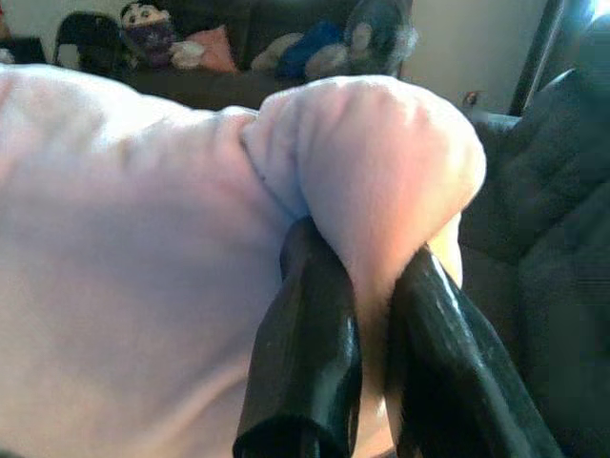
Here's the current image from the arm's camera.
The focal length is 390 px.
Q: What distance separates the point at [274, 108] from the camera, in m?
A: 0.100 metres
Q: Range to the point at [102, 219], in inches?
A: 4.4 inches
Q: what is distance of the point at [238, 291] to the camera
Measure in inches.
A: 3.9 inches
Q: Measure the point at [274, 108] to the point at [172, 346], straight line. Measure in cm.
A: 6.6 centimetres
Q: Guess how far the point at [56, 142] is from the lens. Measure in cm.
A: 12.4 centimetres
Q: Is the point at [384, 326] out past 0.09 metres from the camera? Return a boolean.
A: false
